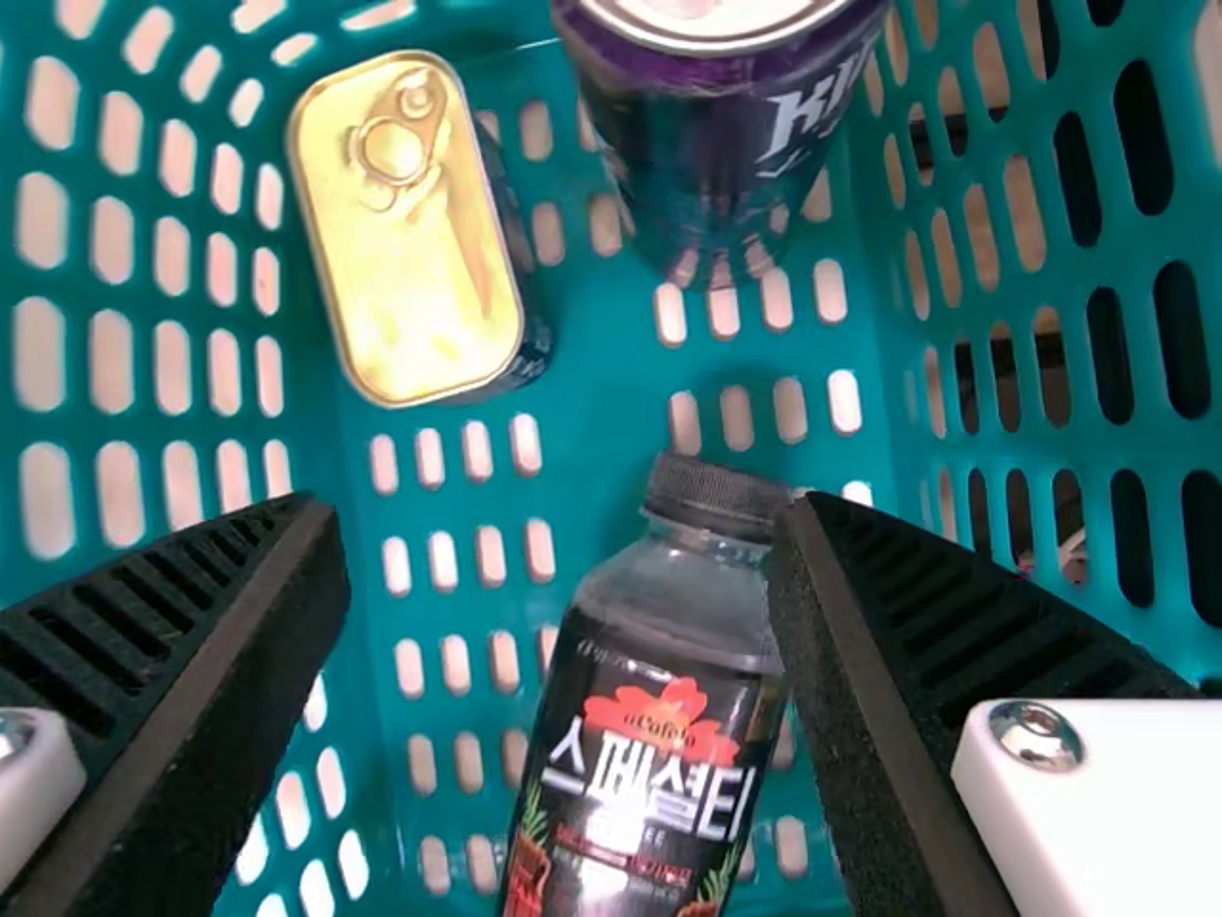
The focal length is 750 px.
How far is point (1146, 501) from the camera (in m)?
0.131
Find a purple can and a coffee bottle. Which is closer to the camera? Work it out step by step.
Purple can: at (716, 144), depth ≈ 12.7 cm
Coffee bottle: at (640, 767), depth ≈ 18.7 cm
Depths: 12.7 < 18.7
Answer: purple can
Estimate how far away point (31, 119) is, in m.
0.174
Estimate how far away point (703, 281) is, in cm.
23.8
